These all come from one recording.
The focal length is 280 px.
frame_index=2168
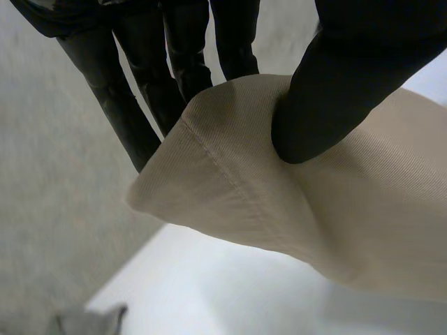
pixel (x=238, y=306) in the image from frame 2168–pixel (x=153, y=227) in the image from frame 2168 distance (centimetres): 38.5
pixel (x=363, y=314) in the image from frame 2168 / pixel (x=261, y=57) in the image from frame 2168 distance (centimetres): 67.9
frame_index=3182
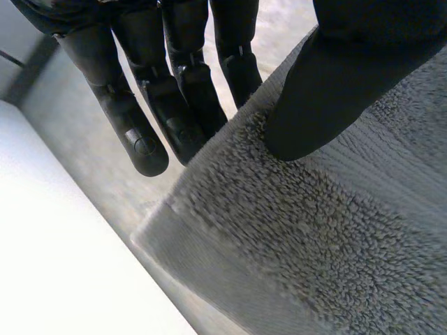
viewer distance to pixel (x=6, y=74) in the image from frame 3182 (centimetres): 114.5
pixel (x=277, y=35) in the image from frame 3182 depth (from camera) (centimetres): 67.1
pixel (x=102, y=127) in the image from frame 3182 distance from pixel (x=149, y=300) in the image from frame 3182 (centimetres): 54.6
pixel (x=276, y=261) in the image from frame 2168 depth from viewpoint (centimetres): 35.8
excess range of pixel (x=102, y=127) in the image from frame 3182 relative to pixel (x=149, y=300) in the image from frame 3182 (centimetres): 23.8
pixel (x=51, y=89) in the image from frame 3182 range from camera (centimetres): 106.0
